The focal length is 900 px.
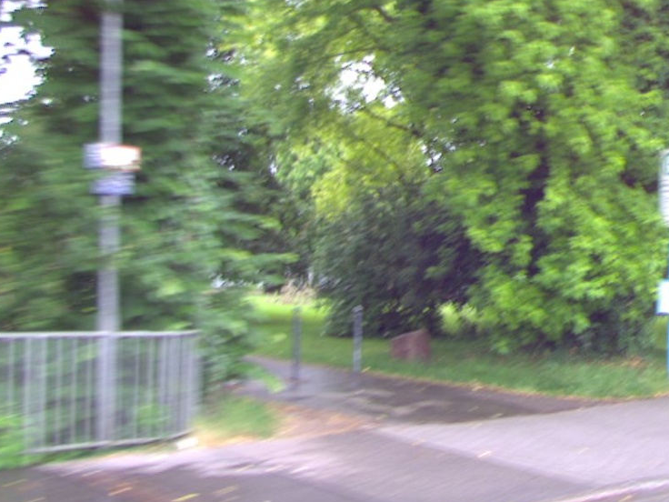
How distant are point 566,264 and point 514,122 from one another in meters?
2.22

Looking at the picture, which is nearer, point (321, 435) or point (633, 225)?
point (321, 435)

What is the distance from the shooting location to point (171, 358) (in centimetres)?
794

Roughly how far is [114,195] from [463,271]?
43.3 ft

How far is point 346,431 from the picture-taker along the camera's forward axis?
872 cm

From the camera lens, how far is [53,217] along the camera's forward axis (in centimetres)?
821

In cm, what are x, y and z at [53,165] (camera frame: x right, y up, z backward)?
(-236, 69, -786)

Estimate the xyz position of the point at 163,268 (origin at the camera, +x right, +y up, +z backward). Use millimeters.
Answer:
(-1589, -170, -8596)

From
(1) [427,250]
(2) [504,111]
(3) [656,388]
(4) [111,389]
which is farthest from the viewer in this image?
(1) [427,250]

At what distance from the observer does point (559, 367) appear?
1344 cm

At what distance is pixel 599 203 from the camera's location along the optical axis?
13.6 metres

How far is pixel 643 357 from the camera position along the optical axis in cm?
1498

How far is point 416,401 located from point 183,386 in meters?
3.92

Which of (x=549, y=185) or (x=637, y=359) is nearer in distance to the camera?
(x=549, y=185)

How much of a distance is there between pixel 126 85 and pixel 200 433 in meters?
3.29

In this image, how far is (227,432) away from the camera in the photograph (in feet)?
27.1

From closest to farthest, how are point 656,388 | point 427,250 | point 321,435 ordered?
1. point 321,435
2. point 656,388
3. point 427,250

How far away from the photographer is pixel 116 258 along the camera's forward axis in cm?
769

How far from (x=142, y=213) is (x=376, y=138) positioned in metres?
21.3

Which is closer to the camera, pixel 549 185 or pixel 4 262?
pixel 4 262

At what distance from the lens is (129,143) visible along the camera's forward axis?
28.2ft

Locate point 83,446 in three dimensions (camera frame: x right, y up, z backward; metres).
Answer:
(-2.10, -1.57, -7.66)

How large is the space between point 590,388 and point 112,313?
7259mm
